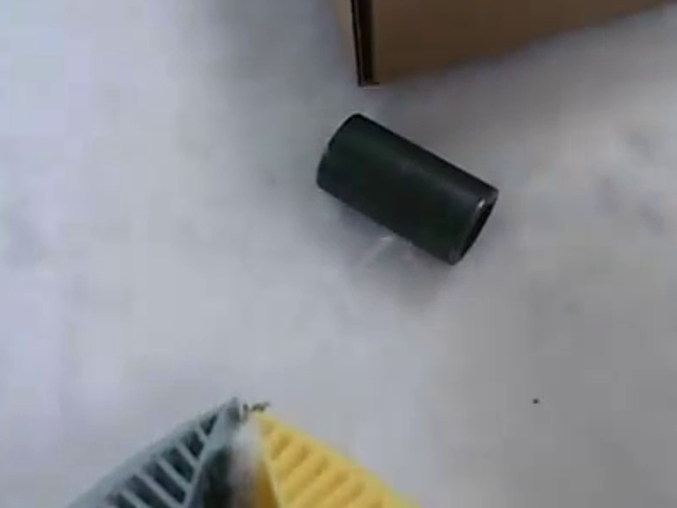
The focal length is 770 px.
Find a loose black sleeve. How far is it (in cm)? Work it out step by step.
Location: (404, 189)
Edges: (329, 144), (478, 230)
Size in pixels = √((478 − 329)² + (230 − 144)²) = 172 px
Physical size ≈ 3.8 cm
Distance = focal length × physical size / size in pixels = 770 × 3.8 / 172 = 17.0 cm
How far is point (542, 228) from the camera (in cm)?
17.1
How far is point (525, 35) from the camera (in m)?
0.183
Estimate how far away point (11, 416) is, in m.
0.177
